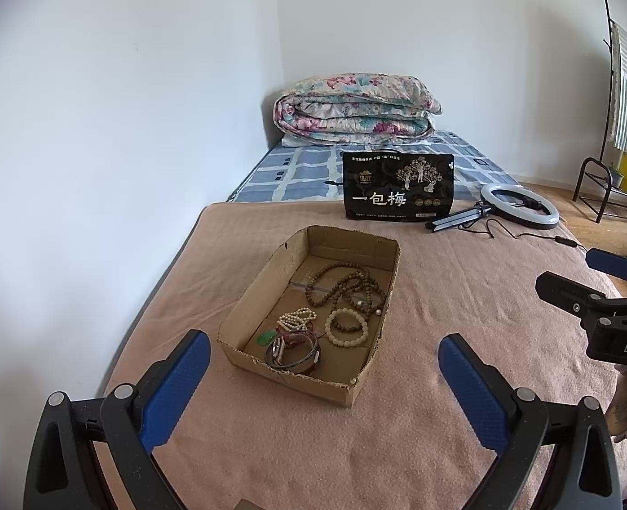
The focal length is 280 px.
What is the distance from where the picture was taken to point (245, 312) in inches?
13.76

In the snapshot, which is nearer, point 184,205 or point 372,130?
point 184,205

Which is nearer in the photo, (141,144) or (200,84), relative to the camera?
(141,144)

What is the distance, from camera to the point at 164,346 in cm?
34.9

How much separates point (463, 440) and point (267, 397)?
9.05 inches

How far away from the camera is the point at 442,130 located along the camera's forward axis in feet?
4.838

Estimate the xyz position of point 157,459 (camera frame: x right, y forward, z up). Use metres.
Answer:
(-0.181, 0.215, -0.234)

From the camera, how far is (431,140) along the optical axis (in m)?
1.253

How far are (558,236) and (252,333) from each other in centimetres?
71.5

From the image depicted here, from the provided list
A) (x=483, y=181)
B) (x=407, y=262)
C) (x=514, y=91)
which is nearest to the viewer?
(x=407, y=262)

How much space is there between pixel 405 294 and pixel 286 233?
27.0cm

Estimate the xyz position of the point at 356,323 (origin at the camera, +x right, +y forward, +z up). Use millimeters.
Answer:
(59, 367, -93)

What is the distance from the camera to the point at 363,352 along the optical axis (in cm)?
32.5

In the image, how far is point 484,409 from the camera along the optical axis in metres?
0.067

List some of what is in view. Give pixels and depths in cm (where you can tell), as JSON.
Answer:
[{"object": "black snack bag", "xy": [398, 186], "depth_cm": 54.0}, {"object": "shallow cardboard box", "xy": [249, 295], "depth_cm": 35.7}, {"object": "small white bead string", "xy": [297, 319]}, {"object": "clothes rack", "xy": [608, 83]}, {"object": "green pendant", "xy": [266, 338], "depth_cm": 35.0}, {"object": "cream bead bracelet", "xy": [346, 327]}]

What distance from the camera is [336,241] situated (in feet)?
1.525

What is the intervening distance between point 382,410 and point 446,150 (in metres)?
1.187

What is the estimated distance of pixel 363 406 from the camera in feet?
0.901
